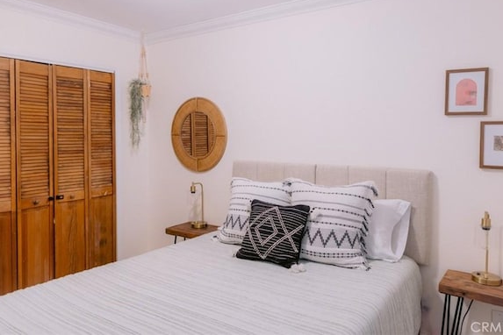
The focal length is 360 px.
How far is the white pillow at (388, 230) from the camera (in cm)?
231.2
